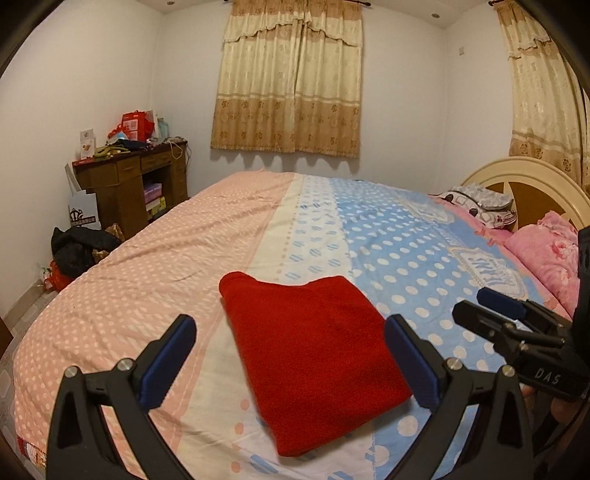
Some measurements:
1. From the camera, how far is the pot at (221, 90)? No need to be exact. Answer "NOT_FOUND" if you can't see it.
NOT_FOUND
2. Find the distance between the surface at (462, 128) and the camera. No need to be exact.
141 centimetres
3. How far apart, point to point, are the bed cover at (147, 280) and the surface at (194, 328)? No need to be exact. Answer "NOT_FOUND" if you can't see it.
34 centimetres
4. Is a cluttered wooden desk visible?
yes
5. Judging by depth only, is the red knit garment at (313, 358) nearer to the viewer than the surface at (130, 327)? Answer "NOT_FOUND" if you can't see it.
yes
